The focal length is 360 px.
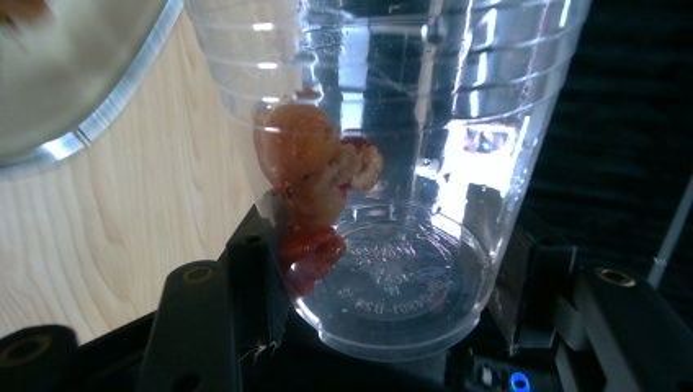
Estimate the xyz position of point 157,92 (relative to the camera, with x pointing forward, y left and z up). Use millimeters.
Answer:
(282, 150, 82)

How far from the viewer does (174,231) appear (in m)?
0.329

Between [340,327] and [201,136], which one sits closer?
[340,327]

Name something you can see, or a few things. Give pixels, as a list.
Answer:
- cup (393, 164)

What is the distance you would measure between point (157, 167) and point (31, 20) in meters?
0.209

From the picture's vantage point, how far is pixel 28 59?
0.331ft

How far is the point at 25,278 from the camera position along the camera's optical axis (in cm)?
20.8

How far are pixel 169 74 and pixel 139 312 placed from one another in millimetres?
205

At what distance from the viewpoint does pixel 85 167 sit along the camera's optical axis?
0.235 metres

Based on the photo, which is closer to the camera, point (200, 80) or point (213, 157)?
point (200, 80)

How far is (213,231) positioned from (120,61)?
30.5cm

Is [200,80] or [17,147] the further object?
[200,80]

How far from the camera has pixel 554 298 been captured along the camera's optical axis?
0.241 feet

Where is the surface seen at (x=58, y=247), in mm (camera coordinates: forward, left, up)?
(224, 183, -33)

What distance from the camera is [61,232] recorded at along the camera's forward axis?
0.225 metres

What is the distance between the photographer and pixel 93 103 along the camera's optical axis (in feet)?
0.327

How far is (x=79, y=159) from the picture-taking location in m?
0.229

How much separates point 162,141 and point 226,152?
0.312ft
